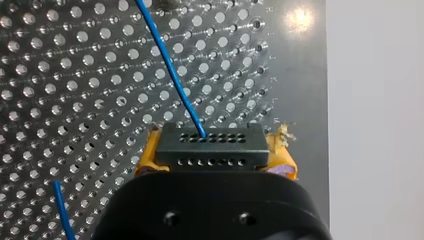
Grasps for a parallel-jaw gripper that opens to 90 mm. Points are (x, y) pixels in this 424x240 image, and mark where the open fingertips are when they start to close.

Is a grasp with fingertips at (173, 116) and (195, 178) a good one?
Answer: No

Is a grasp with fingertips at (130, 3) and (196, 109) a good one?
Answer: Yes

